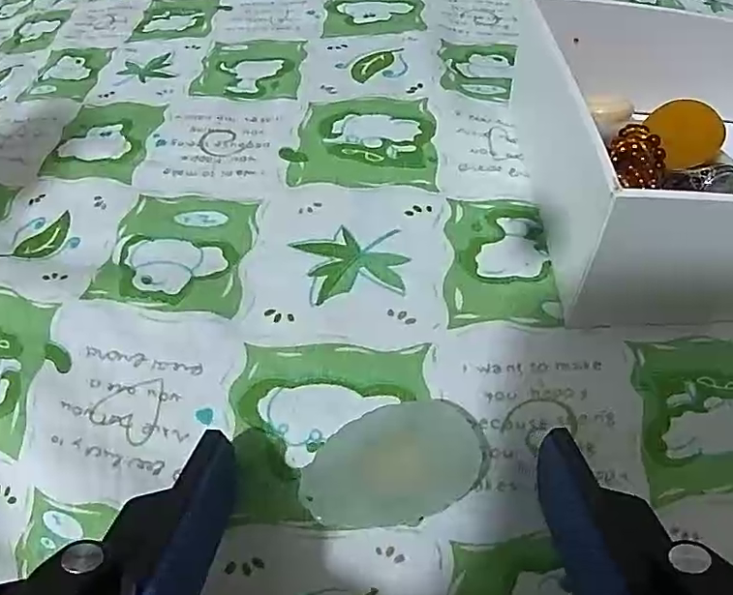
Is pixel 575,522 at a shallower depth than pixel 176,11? yes
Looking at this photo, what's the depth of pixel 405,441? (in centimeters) 13
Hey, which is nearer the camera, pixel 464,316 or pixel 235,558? pixel 235,558
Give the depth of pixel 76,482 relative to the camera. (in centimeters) 12
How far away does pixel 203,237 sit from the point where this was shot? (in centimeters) 16
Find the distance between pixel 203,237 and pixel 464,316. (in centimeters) 8
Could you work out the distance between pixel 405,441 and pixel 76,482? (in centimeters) 8
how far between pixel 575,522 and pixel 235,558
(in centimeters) 7
